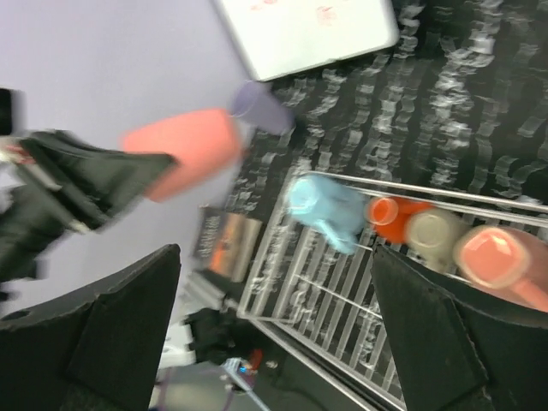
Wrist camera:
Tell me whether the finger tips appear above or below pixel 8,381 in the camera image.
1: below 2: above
2
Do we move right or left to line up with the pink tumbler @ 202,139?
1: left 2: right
1
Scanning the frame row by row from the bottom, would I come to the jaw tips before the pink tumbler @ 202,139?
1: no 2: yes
2
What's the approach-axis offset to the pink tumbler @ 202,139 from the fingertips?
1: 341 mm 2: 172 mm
2
